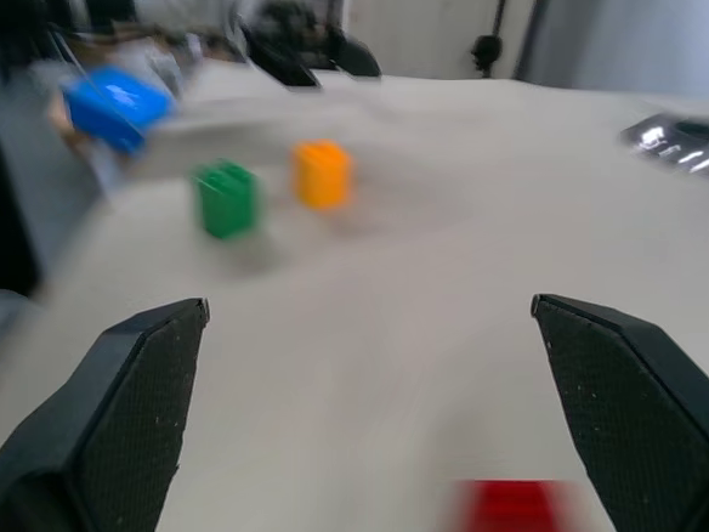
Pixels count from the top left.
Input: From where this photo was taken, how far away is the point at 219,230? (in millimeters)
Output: 309 mm.
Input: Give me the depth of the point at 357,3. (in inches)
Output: 39.7 in.
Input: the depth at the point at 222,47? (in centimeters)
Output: 41.8 cm.
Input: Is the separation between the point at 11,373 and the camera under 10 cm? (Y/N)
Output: N.
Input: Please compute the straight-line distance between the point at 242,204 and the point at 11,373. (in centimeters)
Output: 15.4 cm.
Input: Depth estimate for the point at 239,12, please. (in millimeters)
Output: 389 mm.
